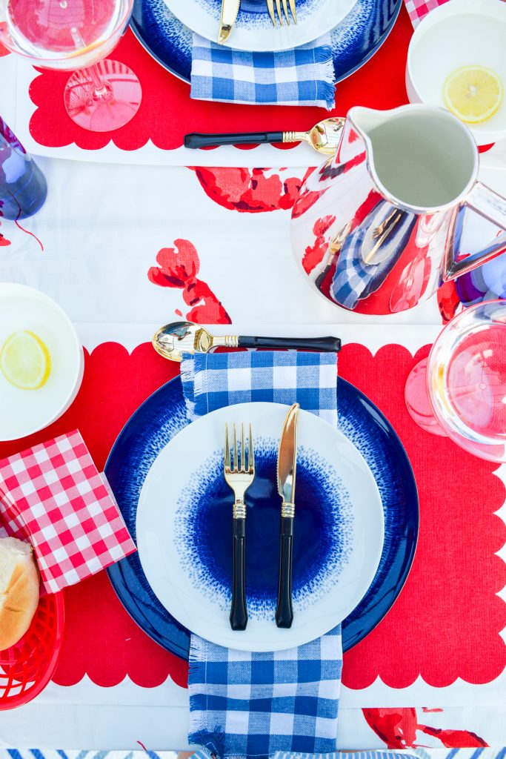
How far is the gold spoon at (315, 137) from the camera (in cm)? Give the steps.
Opposite edges: (184, 146), (343, 128)
Physical size across the line of sight ~ 17.7 cm
Apparent size = sqrt((343 - 184)**2 + (146 - 128)**2) = 160 px
Focal length ~ 580 px
Depth = focal length * physical size / apparent size = 580 * 17.7 / 160 = 64.2 cm
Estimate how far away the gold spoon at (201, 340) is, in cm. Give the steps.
Opposite edges: (152, 342), (340, 342)
Physical size across the line of sight ~ 20.1 cm
Apparent size = 340 - 152 = 188 px
Depth = focal length * physical size / apparent size = 580 * 20.1 / 188 = 62.0 cm
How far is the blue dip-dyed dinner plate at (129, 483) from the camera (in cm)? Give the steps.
Opposite edges: (114, 497), (418, 497)
Physical size across the line of sight ~ 30.8 cm
Apparent size = 418 - 114 = 304 px
Depth = focal length * physical size / apparent size = 580 * 30.8 / 304 = 58.8 cm
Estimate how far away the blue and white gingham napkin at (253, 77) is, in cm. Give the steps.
Opposite edges: (191, 71), (334, 73)
Physical size across the line of sight ~ 15.8 cm
Apparent size = sqrt((334 - 191)**2 + (73 - 71)**2) = 143 px
Depth = focal length * physical size / apparent size = 580 * 15.8 / 143 = 64.1 cm
